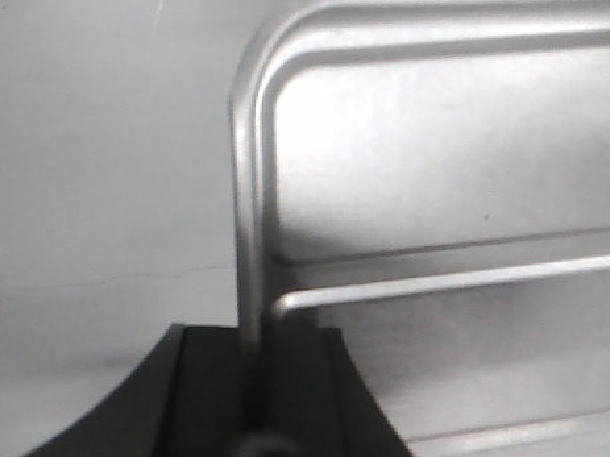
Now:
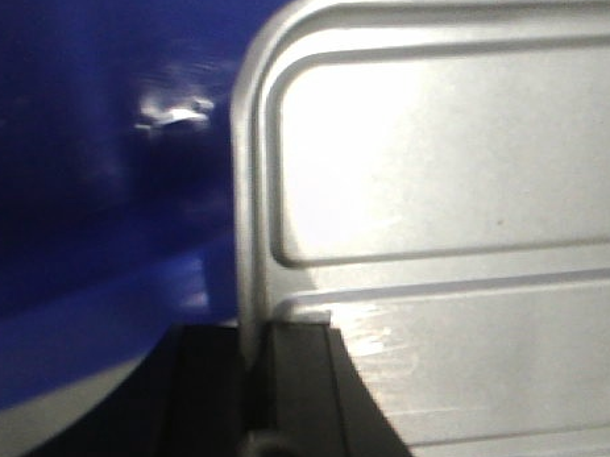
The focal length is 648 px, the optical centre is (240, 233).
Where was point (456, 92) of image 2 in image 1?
[430, 90]
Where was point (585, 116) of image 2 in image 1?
[546, 112]
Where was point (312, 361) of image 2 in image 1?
on the gripper
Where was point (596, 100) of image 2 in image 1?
[555, 98]
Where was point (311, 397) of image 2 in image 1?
on the gripper
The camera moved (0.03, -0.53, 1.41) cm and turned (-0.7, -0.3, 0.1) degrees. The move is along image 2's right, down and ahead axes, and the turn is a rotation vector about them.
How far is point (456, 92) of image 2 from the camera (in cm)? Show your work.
Same point in image 1: (430, 90)
Lens distortion: small
Without the rotation = (430, 90) rotated by (0.7, 0.3, -0.1) degrees = (434, 81)
Disparity in x = 434 - 456 = -22 px
Pixels from centre = 434 - 240 = 194 px
Depth = (focal length * move right - pixels from centre * move ahead) / disparity = (648 * 0.03 - 194 * 1.41) / (-22) = (19.44 - 273.54) / (-22) = -254.1 / (-22) = 11.5 cm
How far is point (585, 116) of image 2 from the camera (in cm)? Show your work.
Same point in image 1: (546, 112)
Lens distortion: small
Without the rotation = (546, 112) rotated by (0.7, 0.3, -0.1) degrees = (551, 103)
Disparity in x = 551 - 585 = -34 px
Pixels from centre = 551 - 240 = 311 px
Depth = (focal length * move right - pixels from centre * move ahead) / disparity = (648 * 0.03 - 311 * 1.41) / (-34) = (19.44 - 438.51) / (-34) = -419.07 / (-34) = 12.3 cm
